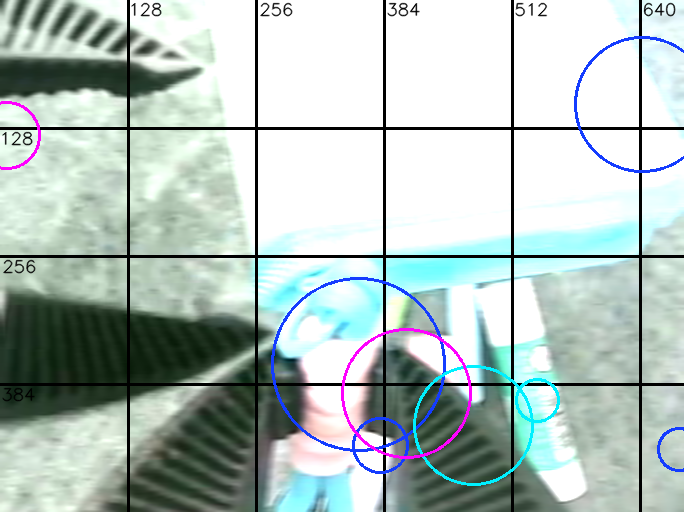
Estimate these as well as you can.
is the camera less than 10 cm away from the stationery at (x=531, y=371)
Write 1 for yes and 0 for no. 0
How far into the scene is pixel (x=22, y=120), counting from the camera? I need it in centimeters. 22.9 cm
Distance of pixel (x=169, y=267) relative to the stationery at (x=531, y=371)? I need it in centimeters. 13.6 cm
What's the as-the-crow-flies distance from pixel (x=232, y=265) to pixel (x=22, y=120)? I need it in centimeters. 8.9 cm
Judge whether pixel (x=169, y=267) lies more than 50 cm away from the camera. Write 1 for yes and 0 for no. 0
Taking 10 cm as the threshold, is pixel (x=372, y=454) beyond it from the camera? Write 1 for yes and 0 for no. 1
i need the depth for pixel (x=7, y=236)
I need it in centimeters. 22.7 cm
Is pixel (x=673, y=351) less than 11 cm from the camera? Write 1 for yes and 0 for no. 0
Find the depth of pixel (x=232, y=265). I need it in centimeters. 23.1 cm
